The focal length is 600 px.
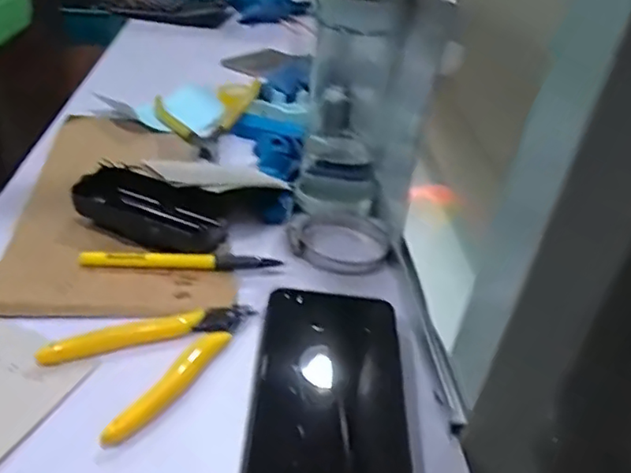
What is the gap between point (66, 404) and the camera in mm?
295

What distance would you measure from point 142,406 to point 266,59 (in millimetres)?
606

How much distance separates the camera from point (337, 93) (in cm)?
57.8

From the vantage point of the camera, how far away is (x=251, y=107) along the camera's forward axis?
602mm

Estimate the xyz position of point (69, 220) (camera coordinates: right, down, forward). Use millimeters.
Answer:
(-176, -12, 417)

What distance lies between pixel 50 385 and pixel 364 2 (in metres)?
0.305

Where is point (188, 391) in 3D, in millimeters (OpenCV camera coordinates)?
(-67, 82, 311)

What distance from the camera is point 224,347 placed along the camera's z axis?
1.106 feet

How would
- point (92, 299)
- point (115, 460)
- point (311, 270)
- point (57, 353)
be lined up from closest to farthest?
point (115, 460) → point (57, 353) → point (92, 299) → point (311, 270)

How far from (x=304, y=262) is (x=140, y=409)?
0.550 ft

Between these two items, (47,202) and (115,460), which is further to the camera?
(47,202)

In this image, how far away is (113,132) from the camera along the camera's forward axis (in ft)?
1.791

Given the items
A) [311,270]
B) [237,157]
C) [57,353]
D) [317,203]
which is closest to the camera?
[57,353]

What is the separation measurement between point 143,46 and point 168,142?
0.279m

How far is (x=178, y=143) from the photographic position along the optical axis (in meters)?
0.572

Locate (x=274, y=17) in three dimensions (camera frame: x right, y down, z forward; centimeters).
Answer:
(-6.5, -34.9, 94.8)

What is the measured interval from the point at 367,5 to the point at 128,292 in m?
0.245

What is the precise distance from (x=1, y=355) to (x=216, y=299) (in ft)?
0.410

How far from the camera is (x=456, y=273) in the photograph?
397mm

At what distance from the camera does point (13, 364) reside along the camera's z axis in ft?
1.023

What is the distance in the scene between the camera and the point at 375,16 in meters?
0.404

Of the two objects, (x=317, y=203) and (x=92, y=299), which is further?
(x=317, y=203)
